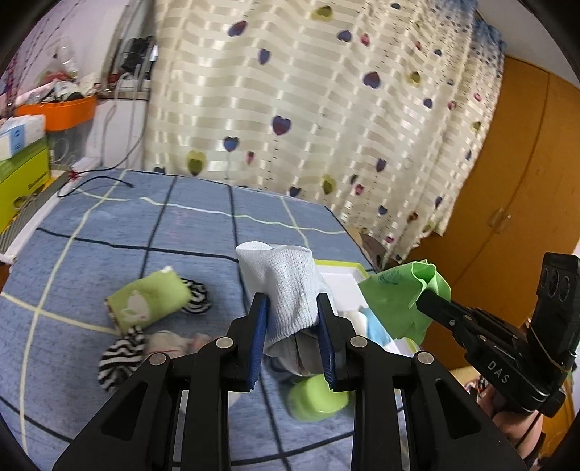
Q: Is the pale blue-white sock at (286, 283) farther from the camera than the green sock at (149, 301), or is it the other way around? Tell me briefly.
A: The more distant is the green sock.
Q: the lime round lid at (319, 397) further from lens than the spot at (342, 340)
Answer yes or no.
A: Yes
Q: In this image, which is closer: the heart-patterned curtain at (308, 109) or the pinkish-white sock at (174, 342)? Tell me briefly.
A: The pinkish-white sock is nearer.
